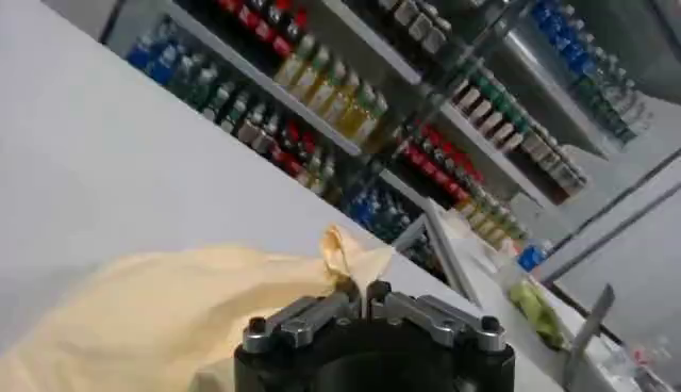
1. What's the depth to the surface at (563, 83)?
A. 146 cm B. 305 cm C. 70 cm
A
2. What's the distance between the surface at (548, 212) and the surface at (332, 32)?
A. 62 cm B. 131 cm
B
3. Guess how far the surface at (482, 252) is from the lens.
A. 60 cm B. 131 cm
B
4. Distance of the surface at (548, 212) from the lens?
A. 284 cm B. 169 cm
B
